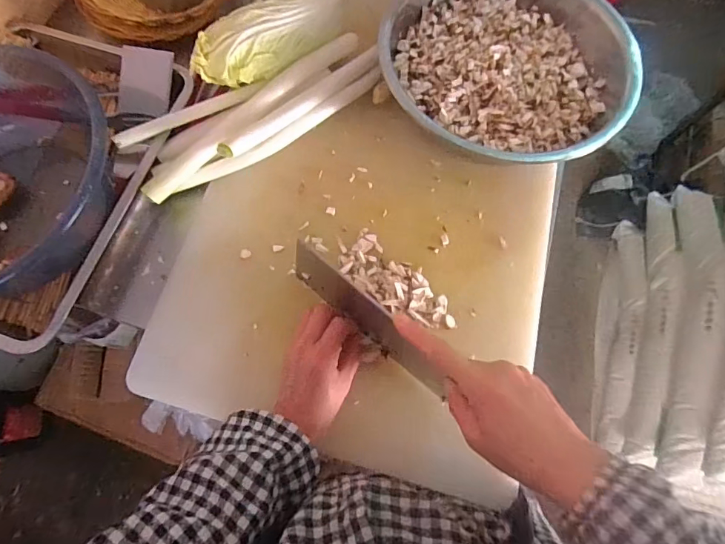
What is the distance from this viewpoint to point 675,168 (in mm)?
1522

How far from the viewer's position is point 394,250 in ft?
1.750

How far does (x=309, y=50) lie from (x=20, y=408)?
42.32 inches

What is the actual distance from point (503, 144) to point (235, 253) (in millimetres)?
335

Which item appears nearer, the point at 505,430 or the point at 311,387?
the point at 505,430

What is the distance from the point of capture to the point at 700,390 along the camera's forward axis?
3.371 feet

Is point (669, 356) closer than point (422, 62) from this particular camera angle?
No

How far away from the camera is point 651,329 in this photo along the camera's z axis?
1236 millimetres

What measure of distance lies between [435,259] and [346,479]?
0.262 m

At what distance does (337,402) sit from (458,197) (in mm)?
291

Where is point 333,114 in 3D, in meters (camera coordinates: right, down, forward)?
(-0.041, -0.211, 0.578)

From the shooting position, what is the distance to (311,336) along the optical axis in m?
0.437

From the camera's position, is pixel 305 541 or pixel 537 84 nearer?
pixel 305 541

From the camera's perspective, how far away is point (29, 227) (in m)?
0.503

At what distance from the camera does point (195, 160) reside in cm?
52.6

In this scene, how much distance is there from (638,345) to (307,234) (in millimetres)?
1114

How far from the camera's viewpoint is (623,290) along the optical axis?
1434 millimetres

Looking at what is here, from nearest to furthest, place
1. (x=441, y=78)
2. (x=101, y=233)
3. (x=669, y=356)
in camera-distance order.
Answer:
(x=101, y=233), (x=441, y=78), (x=669, y=356)

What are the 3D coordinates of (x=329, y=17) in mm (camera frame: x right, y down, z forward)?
(-44, -328, 549)

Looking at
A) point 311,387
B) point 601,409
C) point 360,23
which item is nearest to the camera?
point 311,387

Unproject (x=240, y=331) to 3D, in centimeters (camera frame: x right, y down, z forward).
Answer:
(-14.1, 6.7, 50.1)

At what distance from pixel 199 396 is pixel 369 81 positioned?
0.447 metres

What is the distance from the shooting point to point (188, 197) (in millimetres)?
533
